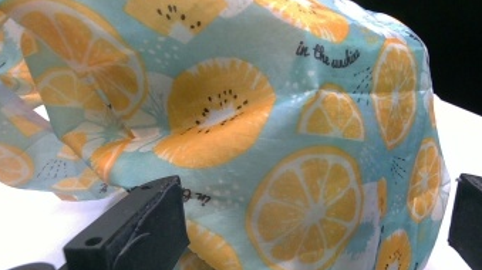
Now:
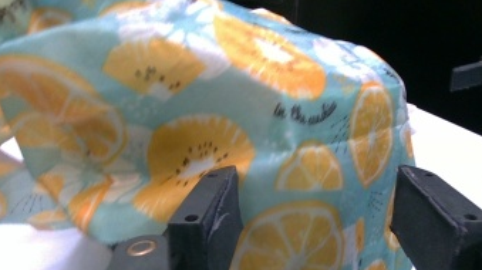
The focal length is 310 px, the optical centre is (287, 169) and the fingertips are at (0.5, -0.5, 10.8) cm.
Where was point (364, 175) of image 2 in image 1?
[387, 134]
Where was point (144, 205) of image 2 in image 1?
[165, 152]
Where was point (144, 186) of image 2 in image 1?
[164, 138]
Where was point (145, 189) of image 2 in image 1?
[166, 140]
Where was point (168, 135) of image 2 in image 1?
[188, 84]
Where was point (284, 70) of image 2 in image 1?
[307, 12]
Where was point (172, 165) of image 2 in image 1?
[192, 116]
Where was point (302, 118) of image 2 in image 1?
[325, 59]
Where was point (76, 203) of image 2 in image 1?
[98, 155]
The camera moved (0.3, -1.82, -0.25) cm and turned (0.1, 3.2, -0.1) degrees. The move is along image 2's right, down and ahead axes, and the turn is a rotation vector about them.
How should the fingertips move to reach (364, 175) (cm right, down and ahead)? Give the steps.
In image 1: (387, 134)
Lens distortion: small
With the camera's turn undone = (387, 134) rotated by (-0.1, -3.2, 0.1) degrees = (368, 135)
Parallax in y = 135 - 175 = -40 px
Pixels from centre = 135 - 169 = -34 px
Depth = (focal length * move down - pixels from centre * move ahead) / parallax = (310 * (-1.82) - (-34) * (-0.25)) / (-40) = (-564.2 - 8.5) / (-40) = -572.7 / (-40) = 14.3 cm
Right of the camera = (x - centre x) * depth / focal length = (364 - 287) * 14.3 / 310 = 3.6 cm
Down from the camera = (y - centre y) * depth / focal length = (175 - 169) * 14.3 / 310 = 0.3 cm
Offset = (right, down, depth) - fingertips = (3.6, 0.3, 14.3) - (0.5, -0.5, 10.8) = (3.1, 0.8, 3.5) cm
If I closed now, would that point be between the fingertips? no
